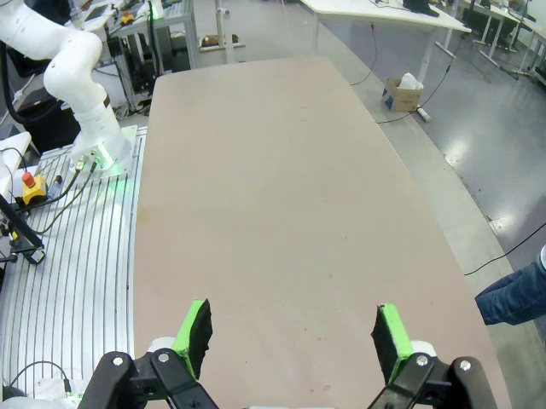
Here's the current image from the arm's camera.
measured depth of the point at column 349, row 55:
293 centimeters
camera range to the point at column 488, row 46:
367 centimeters
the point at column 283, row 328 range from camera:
46 centimeters
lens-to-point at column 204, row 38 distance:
308 centimeters
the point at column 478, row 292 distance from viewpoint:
140 centimeters
